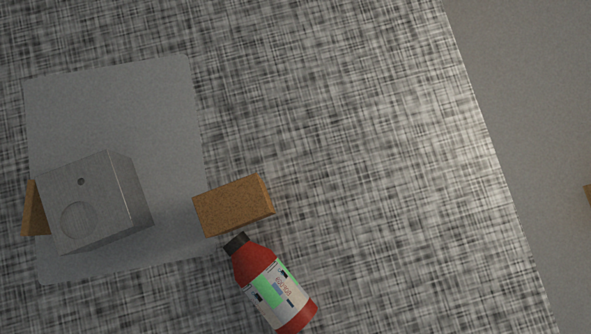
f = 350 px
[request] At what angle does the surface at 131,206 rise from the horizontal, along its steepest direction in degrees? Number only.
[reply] 90
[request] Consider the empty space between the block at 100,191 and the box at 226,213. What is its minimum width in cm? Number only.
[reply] 8
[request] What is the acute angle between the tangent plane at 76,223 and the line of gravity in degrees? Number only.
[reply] 90
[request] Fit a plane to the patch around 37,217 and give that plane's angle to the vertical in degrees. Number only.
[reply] 0
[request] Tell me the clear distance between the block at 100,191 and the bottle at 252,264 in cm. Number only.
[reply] 9
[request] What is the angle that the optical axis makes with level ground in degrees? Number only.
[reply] 82
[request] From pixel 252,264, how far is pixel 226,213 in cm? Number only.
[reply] 8
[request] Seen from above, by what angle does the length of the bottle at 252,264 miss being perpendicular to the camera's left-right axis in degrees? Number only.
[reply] 45
